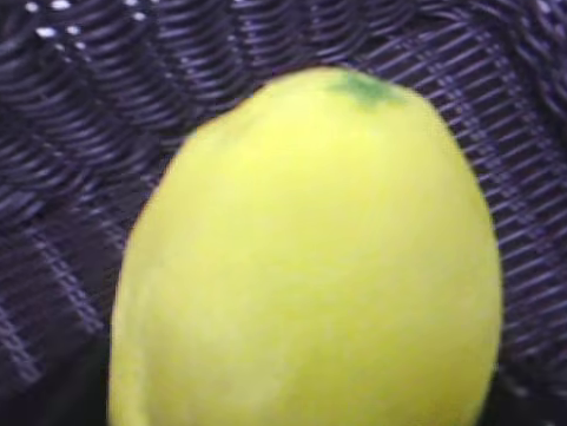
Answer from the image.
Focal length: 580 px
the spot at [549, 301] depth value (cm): 21.1
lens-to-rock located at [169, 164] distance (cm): not in this picture
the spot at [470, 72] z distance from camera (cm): 21.5
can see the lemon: Y
